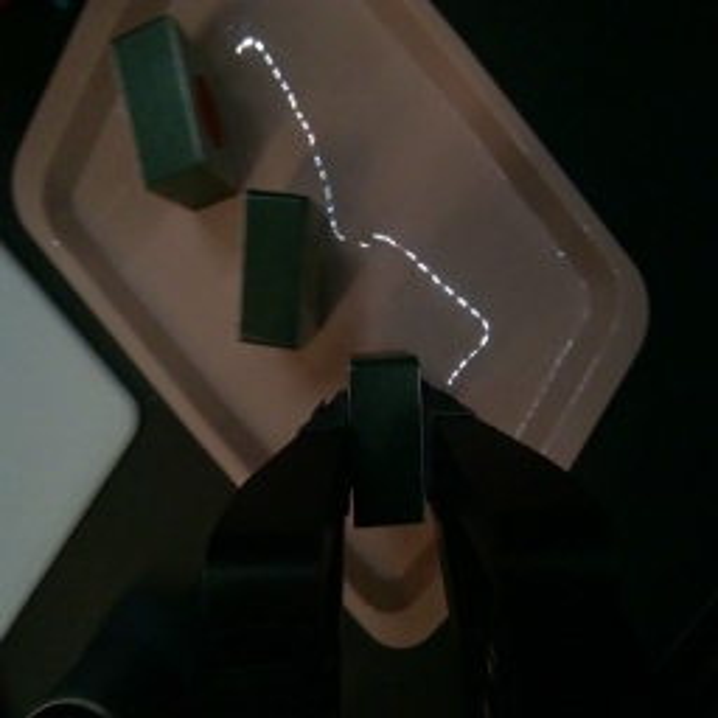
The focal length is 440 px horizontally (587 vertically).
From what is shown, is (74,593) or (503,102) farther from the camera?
(74,593)

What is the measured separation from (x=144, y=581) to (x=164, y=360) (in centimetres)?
7.3

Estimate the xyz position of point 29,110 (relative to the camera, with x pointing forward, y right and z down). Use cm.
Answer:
(17.4, -13.3, -7.5)

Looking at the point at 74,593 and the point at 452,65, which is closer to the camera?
the point at 452,65

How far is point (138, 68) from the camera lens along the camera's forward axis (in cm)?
13.6

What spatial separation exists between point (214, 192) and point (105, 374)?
7.4cm

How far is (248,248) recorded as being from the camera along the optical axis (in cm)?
13.7

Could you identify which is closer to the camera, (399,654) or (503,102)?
(503,102)

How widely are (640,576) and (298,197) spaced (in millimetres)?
175

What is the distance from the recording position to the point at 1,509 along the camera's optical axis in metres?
0.184

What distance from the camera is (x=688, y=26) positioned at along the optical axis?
16.4cm

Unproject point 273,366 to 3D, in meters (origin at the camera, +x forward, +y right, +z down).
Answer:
(0.177, -0.036, 0.002)

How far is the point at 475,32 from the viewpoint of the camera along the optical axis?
0.167 meters

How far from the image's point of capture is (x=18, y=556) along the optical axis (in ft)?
0.609

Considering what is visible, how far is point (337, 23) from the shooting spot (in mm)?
168

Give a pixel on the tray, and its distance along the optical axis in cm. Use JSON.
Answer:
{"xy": [534, 256], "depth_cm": 17.1}

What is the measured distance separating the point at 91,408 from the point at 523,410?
0.177 m

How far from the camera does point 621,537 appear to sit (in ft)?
0.582
